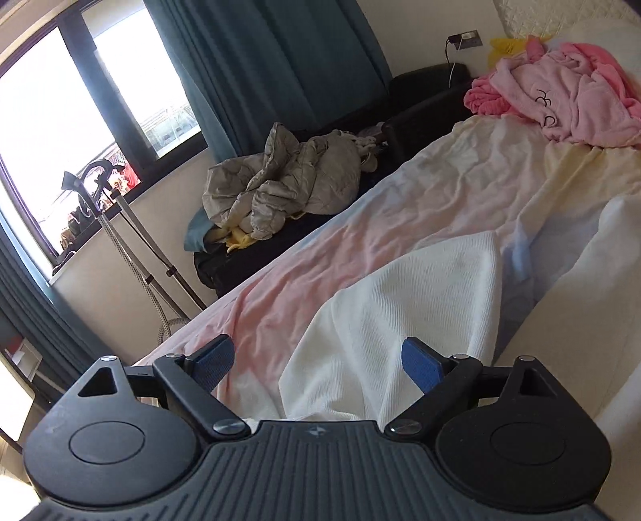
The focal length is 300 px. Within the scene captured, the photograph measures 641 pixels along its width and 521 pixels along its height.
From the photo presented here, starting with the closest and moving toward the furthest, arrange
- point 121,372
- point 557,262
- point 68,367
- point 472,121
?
point 121,372
point 557,262
point 472,121
point 68,367

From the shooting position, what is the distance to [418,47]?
129.4 centimetres

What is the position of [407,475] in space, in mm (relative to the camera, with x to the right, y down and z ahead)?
(17, 39, 45)

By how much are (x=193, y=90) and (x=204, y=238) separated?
729 millimetres

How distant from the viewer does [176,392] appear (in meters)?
0.073

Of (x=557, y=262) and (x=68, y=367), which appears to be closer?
(x=557, y=262)

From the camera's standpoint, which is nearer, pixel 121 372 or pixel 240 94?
pixel 121 372

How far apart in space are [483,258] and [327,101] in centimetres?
161.2

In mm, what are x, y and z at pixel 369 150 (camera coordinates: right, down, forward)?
(229, -515, 1230)

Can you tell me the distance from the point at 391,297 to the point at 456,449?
7.18 inches

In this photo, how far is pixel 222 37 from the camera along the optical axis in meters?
1.149

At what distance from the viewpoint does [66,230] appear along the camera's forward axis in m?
1.315

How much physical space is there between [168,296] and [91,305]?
0.545m

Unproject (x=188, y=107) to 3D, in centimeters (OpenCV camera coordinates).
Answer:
(-71.0, -88.5, 137.8)

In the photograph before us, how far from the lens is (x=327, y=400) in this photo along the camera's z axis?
237 millimetres

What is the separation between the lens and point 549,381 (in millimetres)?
67

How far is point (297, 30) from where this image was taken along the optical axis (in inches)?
50.76

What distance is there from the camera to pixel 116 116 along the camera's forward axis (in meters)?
1.195

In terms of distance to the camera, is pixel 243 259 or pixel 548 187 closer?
pixel 548 187

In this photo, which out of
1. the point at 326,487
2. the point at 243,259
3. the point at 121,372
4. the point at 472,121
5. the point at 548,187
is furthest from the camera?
the point at 243,259

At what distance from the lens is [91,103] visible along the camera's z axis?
3.693ft

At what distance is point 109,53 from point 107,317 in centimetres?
151.1

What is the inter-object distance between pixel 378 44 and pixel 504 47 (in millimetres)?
1004
